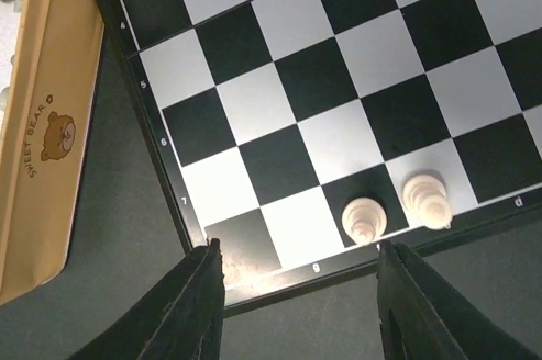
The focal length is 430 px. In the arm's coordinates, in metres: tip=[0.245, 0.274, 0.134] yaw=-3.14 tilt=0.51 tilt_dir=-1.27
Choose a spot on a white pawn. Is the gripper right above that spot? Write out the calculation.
White pawn: pixel (364, 220)
Spot straight below the gripper: (336, 195)
Offset right in the image ≈ 0.013 m
Offset up in the image ≈ -0.008 m
Image right, in the arm's axes = (cos(yaw), sin(yaw)) = (cos(-3.14), sin(-3.14)) = (-1.000, -0.002)
Image up, in the arm's axes = (-sin(yaw), cos(yaw)) = (0.002, -1.000)
Move = offset right · image right + offset up · image up = 0.013 · (-1.000, -0.002) + (-0.008) · (0.002, -1.000) = (-0.013, 0.008) m
New position = tip + move = (0.245, 0.274) + (-0.013, 0.008) = (0.232, 0.282) m
Distance to move = √((-0.013)² + 0.008²) = 0.015 m
Lined up (within 0.02 m)? 0.015 < 0.02, so yes
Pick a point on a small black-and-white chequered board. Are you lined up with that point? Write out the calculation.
Small black-and-white chequered board: pixel (347, 23)
Spot straight below the gripper: (336, 195)
Offset right in the image ≈ 0.006 m
Offset up in the image ≈ 0.080 m
Image right, in the arm's axes = (cos(yaw), sin(yaw)) = (cos(-3.14), sin(-3.14)) = (-1.000, -0.002)
Image up, in the arm's axes = (-sin(yaw), cos(yaw)) = (0.002, -1.000)
Move = offset right · image right + offset up · image up = 0.006 · (-1.000, -0.002) + 0.080 · (0.002, -1.000) = (-0.006, -0.080) m
New position = tip + move = (0.245, 0.274) + (-0.006, -0.080) = (0.239, 0.194) m
Distance to move = √((-0.006)² + (-0.080)²) = 0.080 m
Lined up (within 0.02 m)? 0.080 ≥ 0.02, so no
